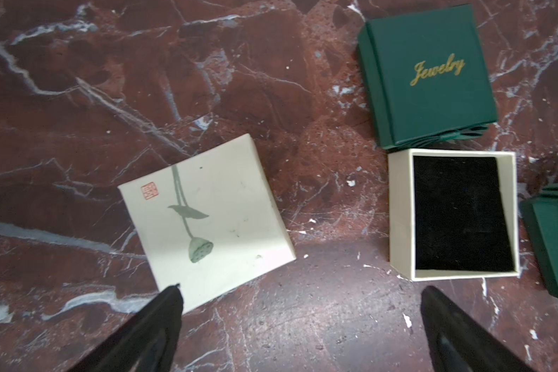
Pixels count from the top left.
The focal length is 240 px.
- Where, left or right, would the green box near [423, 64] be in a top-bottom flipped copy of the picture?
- Right.
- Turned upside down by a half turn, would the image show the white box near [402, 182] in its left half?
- Yes.
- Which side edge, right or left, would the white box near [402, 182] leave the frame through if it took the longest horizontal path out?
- Left.
